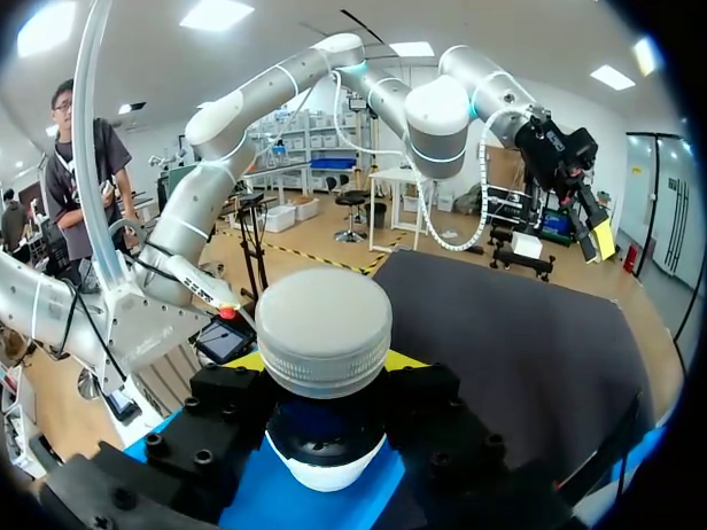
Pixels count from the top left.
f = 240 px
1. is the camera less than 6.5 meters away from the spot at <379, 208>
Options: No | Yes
Yes
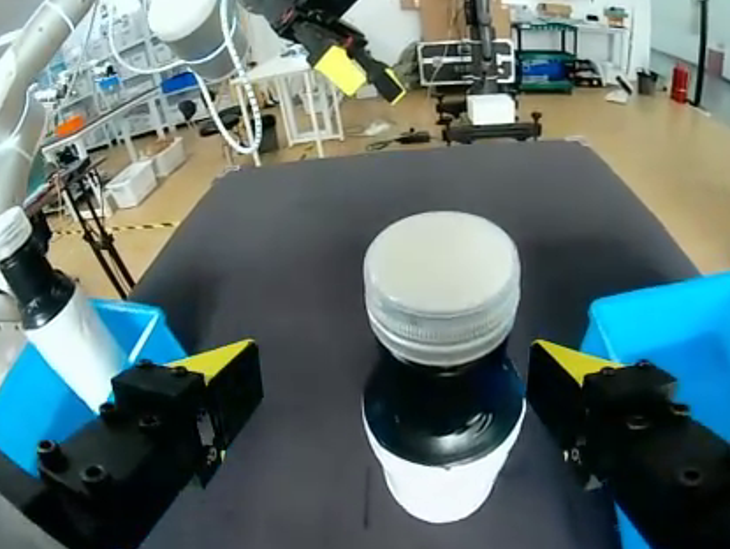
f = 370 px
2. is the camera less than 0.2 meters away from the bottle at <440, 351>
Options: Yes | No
Yes
